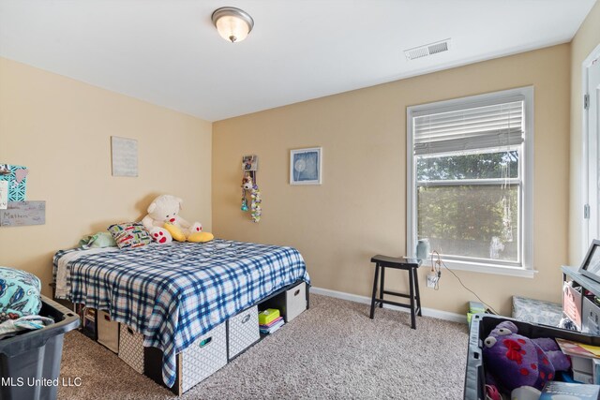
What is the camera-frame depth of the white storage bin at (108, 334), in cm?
208.4
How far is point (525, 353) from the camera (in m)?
0.81
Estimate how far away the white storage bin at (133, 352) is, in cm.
187.6
